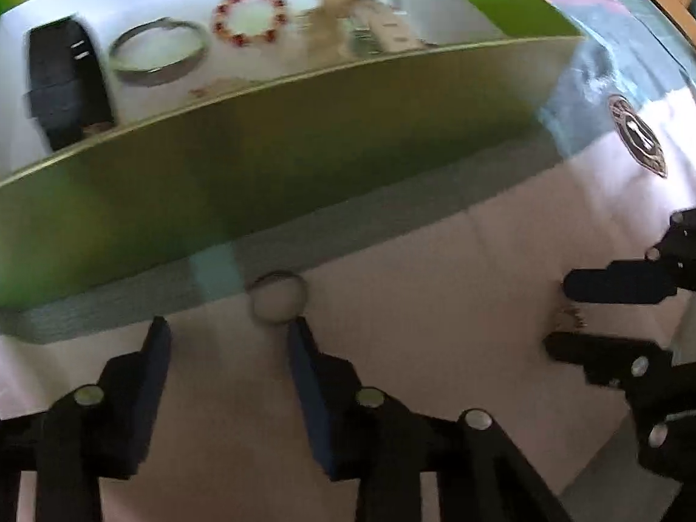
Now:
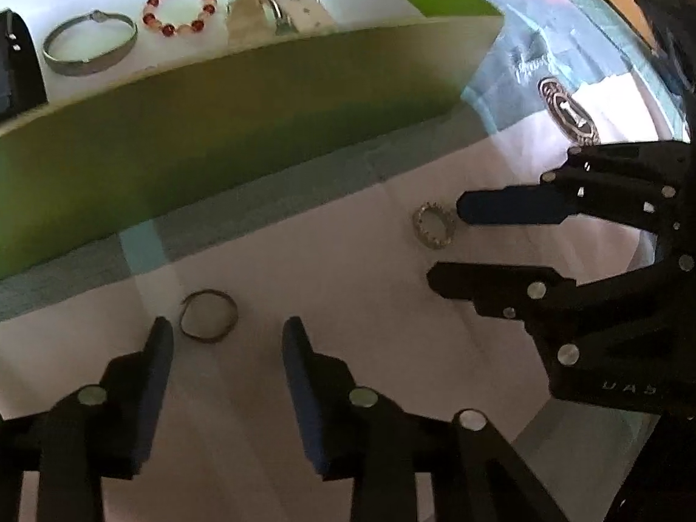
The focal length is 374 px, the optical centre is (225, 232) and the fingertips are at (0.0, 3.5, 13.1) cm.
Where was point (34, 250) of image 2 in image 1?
[98, 269]
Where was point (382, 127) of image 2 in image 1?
[460, 150]
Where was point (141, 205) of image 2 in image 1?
[215, 228]
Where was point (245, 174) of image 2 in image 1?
[325, 198]
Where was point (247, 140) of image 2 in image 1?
[331, 163]
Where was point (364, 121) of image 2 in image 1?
[445, 146]
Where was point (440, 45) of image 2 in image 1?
[518, 66]
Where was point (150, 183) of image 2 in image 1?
[224, 205]
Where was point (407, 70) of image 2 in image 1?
[491, 92]
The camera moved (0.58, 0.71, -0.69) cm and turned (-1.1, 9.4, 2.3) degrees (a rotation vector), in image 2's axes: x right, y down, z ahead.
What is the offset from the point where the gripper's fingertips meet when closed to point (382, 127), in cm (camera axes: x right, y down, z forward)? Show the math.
Match in image 1: (460, 150)
Lens distortion: too large to triangulate
Estimated depth ≈ 16.1 cm
Right of the camera ≈ 7.4 cm
Down from the camera ≈ -5.0 cm
Offset = (right, down, depth) - fingertips = (7.4, -5.0, 16.1) - (0.0, 3.5, 13.1) = (7.4, -8.5, 3.0) cm
If I closed now, would that point be between the fingertips? no
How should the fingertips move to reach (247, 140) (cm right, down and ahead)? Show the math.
Match in image 1: (331, 163)
Lens distortion: too large to triangulate
Estimated depth ≈ 12.6 cm
Right of the camera = (x - centre x) × depth / focal length = (247 - 225) × 12.6 / 374 = 0.7 cm
Down from the camera = (y - centre y) × depth / focal length = (140 - 232) × 12.6 / 374 = -3.1 cm
Offset = (right, down, depth) - fingertips = (0.7, -3.1, 12.6) - (0.0, 3.5, 13.1) = (0.7, -6.6, -0.5) cm
If I closed now, would that point be between the fingertips? no
